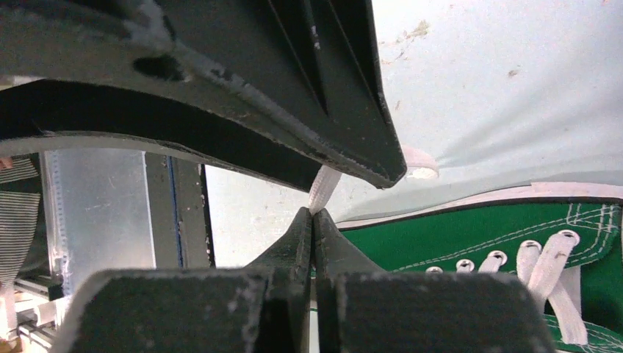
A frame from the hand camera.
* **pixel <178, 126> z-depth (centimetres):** 10
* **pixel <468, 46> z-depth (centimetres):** 22
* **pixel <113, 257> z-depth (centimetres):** 52
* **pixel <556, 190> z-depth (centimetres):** 18
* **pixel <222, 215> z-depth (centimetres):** 37
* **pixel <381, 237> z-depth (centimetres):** 22
